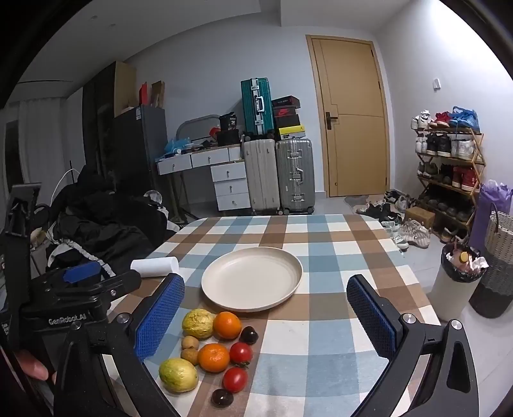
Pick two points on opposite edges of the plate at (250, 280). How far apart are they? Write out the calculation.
Actual span ≈ 19.4 cm
Edge pixels: (201, 286), (302, 273)
Span in the image = √((302 - 201)² + (286 - 273)²) = 102 px
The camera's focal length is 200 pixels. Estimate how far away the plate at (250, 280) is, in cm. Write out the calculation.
Distance from the camera = focal length × actual span / span in the image = 200 × 19.4 / 102 = 38.0 cm
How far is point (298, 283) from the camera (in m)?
0.324
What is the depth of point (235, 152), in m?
1.831
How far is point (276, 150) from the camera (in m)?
1.784
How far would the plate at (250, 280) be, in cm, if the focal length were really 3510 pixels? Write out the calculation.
Distance from the camera = focal length × actual span / span in the image = 3510 × 19.4 / 102 = 667.6 cm
